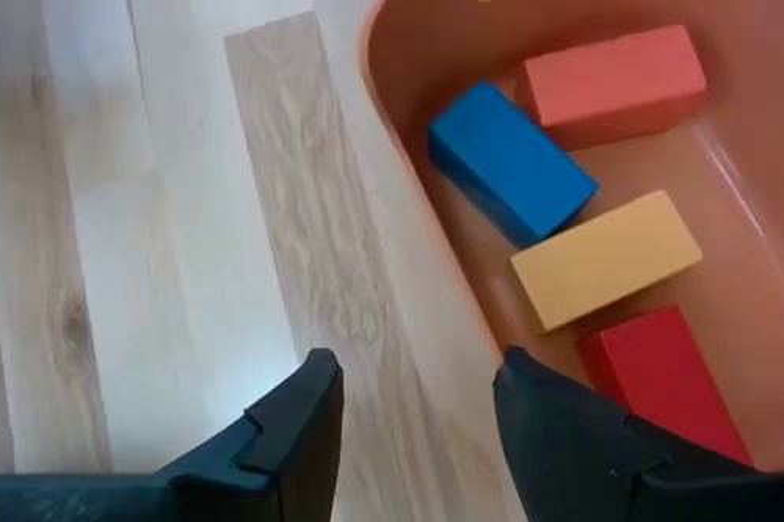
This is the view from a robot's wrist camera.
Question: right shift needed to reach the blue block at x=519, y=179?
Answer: yes

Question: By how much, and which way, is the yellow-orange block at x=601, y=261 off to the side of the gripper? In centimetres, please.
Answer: right 6.9cm

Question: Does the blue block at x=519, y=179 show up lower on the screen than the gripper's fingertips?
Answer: no

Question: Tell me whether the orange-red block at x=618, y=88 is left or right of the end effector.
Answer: right

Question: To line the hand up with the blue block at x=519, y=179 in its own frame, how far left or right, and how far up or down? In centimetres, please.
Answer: right 4.4cm and up 2.9cm

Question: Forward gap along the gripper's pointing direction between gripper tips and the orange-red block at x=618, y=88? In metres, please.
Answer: roughly 0.104m

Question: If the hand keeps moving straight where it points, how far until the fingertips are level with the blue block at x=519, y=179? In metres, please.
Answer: roughly 0.090m

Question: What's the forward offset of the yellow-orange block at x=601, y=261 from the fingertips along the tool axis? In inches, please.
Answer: roughly 2.8in

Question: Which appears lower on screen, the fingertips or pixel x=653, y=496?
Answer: pixel x=653, y=496

